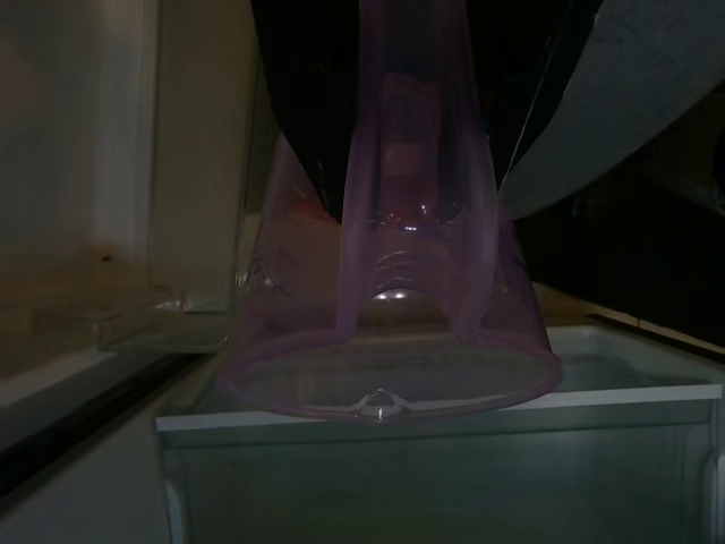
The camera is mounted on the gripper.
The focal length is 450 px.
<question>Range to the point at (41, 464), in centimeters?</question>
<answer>24.5 centimeters.</answer>
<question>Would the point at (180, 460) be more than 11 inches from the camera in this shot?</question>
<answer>Yes.</answer>
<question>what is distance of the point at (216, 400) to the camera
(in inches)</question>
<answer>15.5 inches.</answer>
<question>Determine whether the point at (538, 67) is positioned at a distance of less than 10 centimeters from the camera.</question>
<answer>Yes.</answer>
